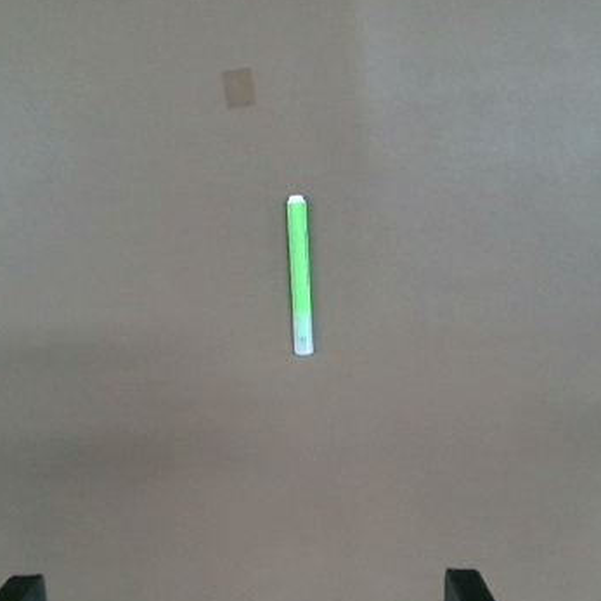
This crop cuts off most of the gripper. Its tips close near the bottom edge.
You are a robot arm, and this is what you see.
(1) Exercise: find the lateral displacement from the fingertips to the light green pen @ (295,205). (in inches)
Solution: Right: 0.5 inches.
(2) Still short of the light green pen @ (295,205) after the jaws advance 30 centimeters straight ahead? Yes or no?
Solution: Yes.
